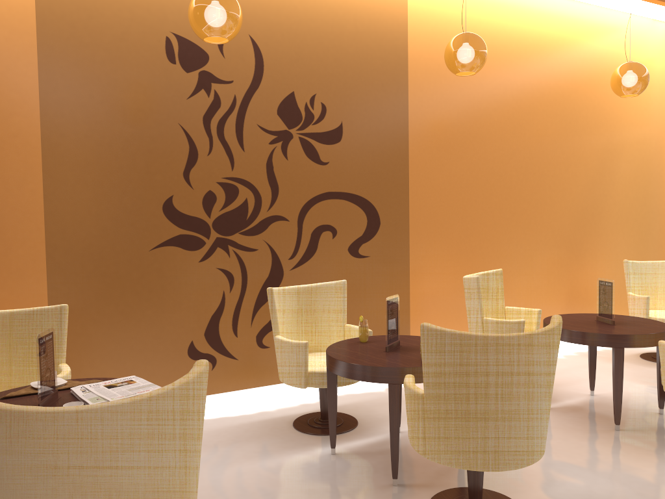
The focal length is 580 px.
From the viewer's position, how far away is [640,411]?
4.37m

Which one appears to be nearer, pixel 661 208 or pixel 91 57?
pixel 91 57

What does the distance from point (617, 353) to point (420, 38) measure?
3.28 meters

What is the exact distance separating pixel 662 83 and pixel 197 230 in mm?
6124

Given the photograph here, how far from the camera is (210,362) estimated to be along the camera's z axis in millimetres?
4609

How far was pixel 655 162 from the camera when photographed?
23.6 ft

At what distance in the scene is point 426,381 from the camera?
2.66 meters

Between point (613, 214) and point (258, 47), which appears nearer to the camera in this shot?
point (258, 47)

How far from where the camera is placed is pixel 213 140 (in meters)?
4.55

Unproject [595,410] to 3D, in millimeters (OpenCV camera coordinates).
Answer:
(2009, 1234, 4405)

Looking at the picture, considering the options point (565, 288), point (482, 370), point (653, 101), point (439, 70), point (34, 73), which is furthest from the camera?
point (653, 101)

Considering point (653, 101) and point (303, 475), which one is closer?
point (303, 475)

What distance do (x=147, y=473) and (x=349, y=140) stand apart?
12.6 ft

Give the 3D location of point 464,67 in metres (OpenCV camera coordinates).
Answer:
(0.91, -1.25, 3.96)

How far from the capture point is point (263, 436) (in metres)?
3.99

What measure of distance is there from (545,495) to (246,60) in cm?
373

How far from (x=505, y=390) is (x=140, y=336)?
112 inches

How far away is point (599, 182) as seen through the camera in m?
6.71

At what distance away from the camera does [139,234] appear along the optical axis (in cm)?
431

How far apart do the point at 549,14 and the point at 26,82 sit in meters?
5.18

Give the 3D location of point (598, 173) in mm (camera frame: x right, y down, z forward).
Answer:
(3093, -880, 6698)

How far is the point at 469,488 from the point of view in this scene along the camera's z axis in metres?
2.92

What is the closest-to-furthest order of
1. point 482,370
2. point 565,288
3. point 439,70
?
point 482,370, point 439,70, point 565,288
